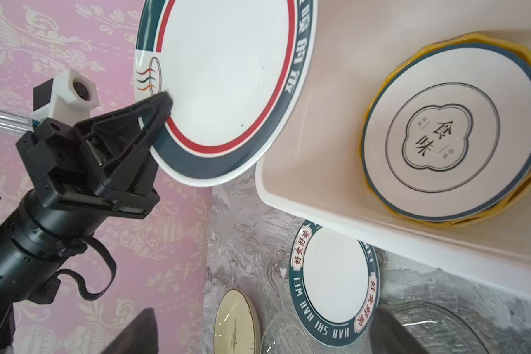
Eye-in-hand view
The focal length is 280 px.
Looking down the gripper's axis, the fingertips are behind the pale plate at (453, 135) by 21.6 centimeters.
Relative to the jaws, the side-to-side position of the pale plate at (453, 135) is 20.3 centimeters to the right.
